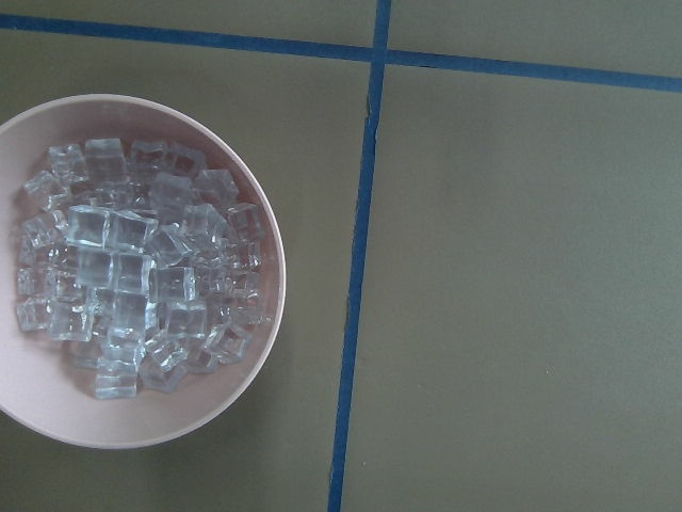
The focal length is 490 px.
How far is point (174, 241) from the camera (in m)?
0.318
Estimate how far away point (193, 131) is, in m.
0.283
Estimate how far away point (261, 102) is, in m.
0.366
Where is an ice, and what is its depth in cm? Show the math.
Location: (104, 159)
Endpoints: (103, 138), (107, 181)
Span in pixels = √((107 - 103)² + (181 - 138)²) = 43 px
Actual span ≈ 2.7 cm
Depth = focal length · actual span / span in pixels = 490 · 2.7 / 43 = 30.8 cm
